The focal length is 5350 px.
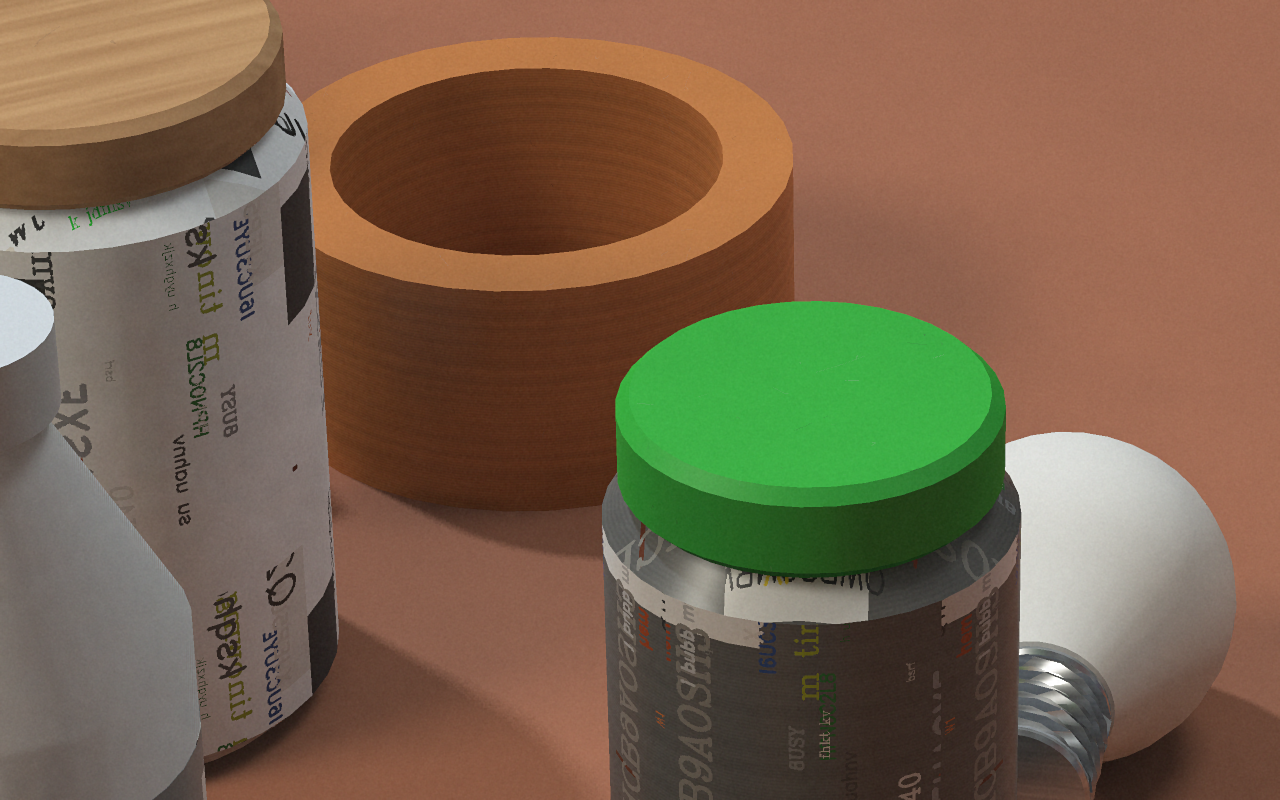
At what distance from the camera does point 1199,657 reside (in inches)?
35.93

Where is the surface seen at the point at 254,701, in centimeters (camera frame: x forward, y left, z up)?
(93.7, 6.7, -5.3)

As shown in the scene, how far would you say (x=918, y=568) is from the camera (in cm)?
75.8

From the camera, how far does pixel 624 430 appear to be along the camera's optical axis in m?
0.764

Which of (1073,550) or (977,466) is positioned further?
(1073,550)

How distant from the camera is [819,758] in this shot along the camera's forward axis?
0.765 m

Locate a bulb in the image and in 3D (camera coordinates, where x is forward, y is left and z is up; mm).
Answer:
[1110, 606], at (900, -79, -35)

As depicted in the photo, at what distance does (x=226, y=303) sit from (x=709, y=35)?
30.5cm

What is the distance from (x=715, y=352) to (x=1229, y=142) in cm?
37.5

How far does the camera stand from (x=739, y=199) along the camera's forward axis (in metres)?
1.017

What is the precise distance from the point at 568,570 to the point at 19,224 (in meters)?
0.158

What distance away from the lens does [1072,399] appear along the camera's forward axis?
1.044 m

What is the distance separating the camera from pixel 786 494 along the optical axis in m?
0.746

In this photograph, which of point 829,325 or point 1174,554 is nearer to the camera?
point 829,325

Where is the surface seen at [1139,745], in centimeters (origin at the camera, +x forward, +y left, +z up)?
(92.1, -8.6, -5.9)

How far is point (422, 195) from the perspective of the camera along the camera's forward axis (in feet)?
3.517

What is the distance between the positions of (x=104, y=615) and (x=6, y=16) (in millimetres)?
189

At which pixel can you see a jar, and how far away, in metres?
(812, 564), 0.751 metres

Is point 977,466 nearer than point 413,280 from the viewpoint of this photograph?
Yes
